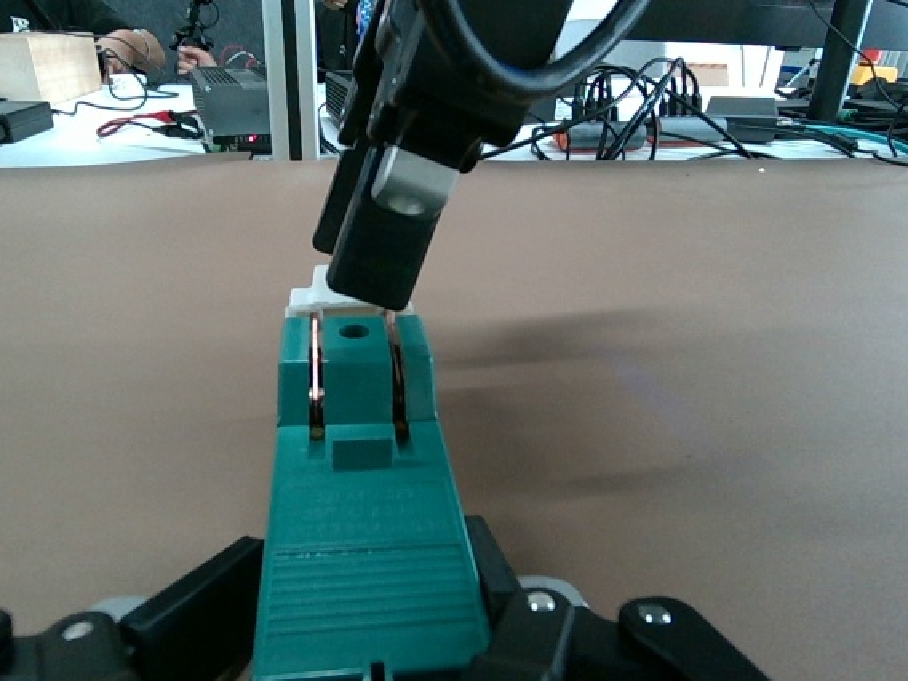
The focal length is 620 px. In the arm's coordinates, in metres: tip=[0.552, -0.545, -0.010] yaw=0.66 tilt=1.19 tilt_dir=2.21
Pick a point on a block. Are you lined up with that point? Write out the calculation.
Block: pixel (360, 499)
Where the gripper would land if lowered straight down: (362, 548)
Gap right in the image ~ 0.001 m
Gap up in the image ~ -0.018 m (measured parallel to the ground, though from here the point appears above the landing spot)
Image right, in the arm's axes = (cos(yaw), sin(yaw)) = (cos(0.66), sin(0.66)) = (0.790, 0.613)
Image up, in the arm's axes = (-sin(yaw), cos(yaw)) = (-0.613, 0.790)
Move = gap right * image right + gap up * image up = 0.001 * (0.790, 0.613) + (-0.018) * (-0.613, 0.790) = (0.012, -0.014) m
Target = tip + move = (0.552, -0.545) + (0.012, -0.014) = (0.564, -0.559) m
Length of the move = sqrt(0.012**2 + (-0.014)**2) = 0.018 m
Lined up (within 0.02 m)? 0.018 < 0.02, so yes
